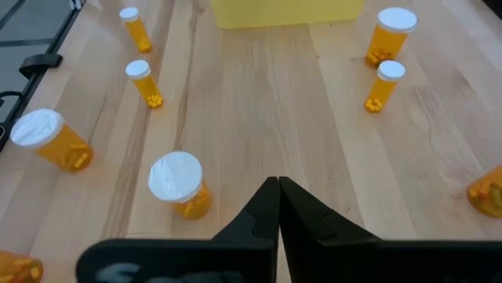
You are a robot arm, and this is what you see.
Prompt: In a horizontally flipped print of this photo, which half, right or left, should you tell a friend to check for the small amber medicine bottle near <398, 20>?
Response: left

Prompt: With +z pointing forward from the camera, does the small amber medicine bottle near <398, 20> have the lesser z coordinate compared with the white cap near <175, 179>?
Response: no

